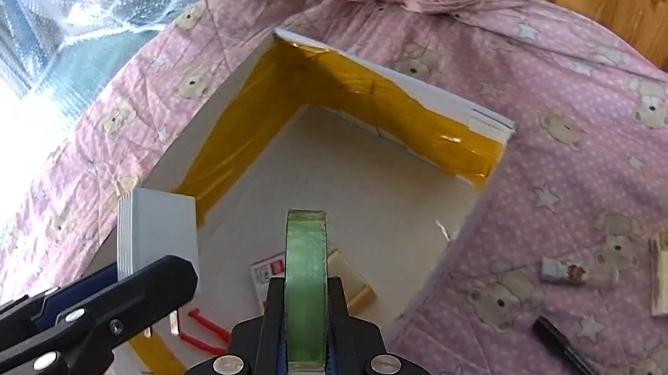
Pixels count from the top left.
Operator: Before I go further, how long is the green tape roll near (305, 282)?
Robot: 1.9 in.
Operator: How far apart, point to point, are the yellow-lined white cardboard box near (437, 107) and the green tape roll near (305, 282)?
Robot: 8.5 in.
Operator: What's the distance to the yellow-lined white cardboard box near (437, 107) from the camera position?
Robot: 10.7 in.
